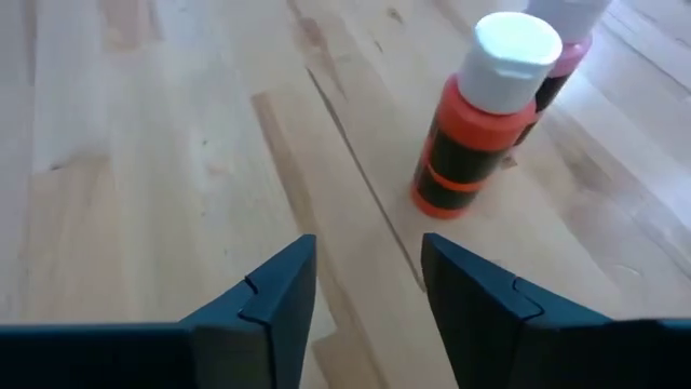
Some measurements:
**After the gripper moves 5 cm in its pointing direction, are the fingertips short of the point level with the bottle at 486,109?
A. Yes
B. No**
B

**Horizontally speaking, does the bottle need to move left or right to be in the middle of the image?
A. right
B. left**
B

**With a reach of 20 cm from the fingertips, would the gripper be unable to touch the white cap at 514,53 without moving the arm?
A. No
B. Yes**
A

